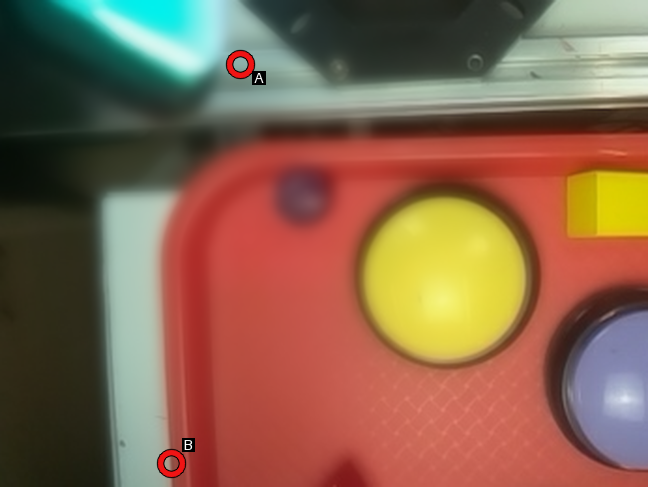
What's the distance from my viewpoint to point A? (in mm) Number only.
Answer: 302
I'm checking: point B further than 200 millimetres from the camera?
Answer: yep
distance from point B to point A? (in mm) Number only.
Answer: 194
